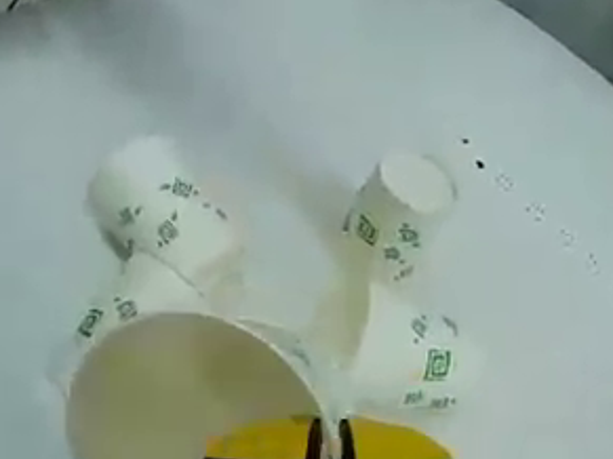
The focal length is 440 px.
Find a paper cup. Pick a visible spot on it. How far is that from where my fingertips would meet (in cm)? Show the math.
Where the fingertips would meet: pixel (361, 378), depth: about 12.8 cm
Paper cup: pixel (405, 198), depth: about 25.7 cm
Ahead = object depth - fingertip depth = 25.7 - 12.8 = 12.9 cm
Right of the fingertips: about 3.6 cm
Down from the fingertips: about -5.5 cm
Distance = sqrt(ahead^2 + right^2 + down^2) = sqrt(12.9^2 + 3.6^2 + (-5.5)^2) = 14.5 cm
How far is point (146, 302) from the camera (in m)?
0.191
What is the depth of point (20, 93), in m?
0.336
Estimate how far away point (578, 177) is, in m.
0.493
